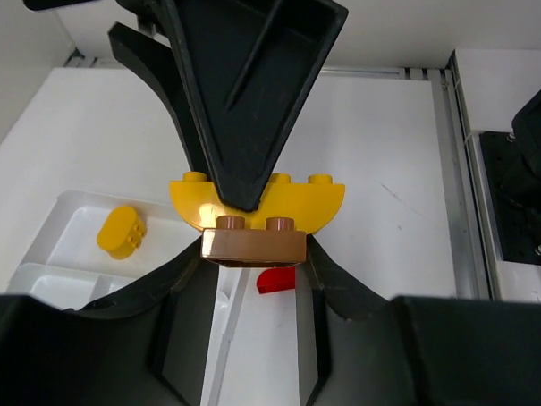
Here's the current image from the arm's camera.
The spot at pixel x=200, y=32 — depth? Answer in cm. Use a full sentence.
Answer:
Measured from the camera, the spot at pixel x=200, y=32 is 12.9 cm away.
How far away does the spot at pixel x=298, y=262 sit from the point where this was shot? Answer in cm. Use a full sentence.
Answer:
In this image, the depth of the spot at pixel x=298, y=262 is roughly 11.4 cm.
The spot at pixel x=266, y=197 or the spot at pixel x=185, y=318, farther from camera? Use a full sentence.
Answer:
Comparing the spot at pixel x=185, y=318 and the spot at pixel x=266, y=197, the more distant object is the spot at pixel x=266, y=197.
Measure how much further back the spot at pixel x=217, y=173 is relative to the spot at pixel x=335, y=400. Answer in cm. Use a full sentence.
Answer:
Along the optical axis, the spot at pixel x=217, y=173 is offset behind the spot at pixel x=335, y=400 by 5.6 cm.
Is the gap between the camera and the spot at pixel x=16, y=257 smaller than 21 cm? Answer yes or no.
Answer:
No
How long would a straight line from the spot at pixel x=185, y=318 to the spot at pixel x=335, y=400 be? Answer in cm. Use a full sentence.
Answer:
In the real scene, the spot at pixel x=185, y=318 and the spot at pixel x=335, y=400 are separated by 4.4 cm, point to point.
